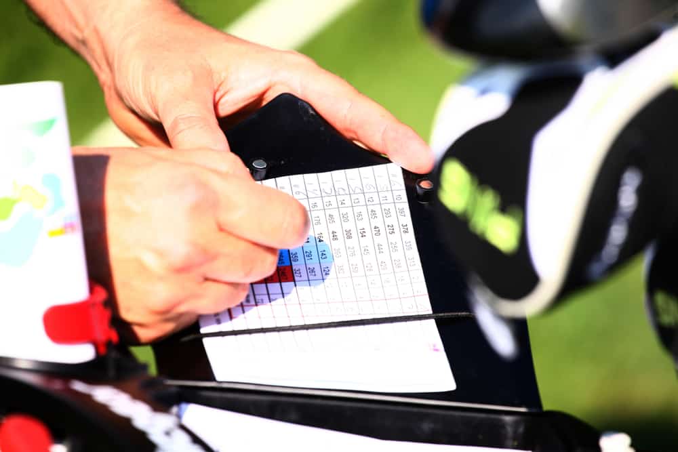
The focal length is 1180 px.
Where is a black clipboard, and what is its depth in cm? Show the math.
Location: (443, 278)
Opposite edges: (226, 132), (538, 408)
Span in the image = sqrt((538 - 226)^2 + (408 - 132)^2) = 417 px
Actual span: about 21.8 cm
Depth = focal length * actual span / span in the image = 1180 * 21.8 / 417 = 61.7 cm
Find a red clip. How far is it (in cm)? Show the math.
Location: (82, 322)
Opposite edges: (43, 324), (110, 320)
Span in the image = sqrt((110 - 43)^2 + (324 - 320)^2) = 67 px
Actual span: about 3.0 cm
Depth = focal length * actual span / span in the image = 1180 * 3.0 / 67 = 52.8 cm
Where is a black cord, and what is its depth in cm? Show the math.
Location: (334, 325)
Opposite edges: (180, 339), (472, 313)
Span in the image = sqrt((472 - 180)^2 + (339 - 313)^2) = 293 px
Actual span: about 15.2 cm
Depth = focal length * actual span / span in the image = 1180 * 15.2 / 293 = 61.2 cm
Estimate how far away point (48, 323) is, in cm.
51.6
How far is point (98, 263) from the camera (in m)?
0.573
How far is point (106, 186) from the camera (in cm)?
57.3
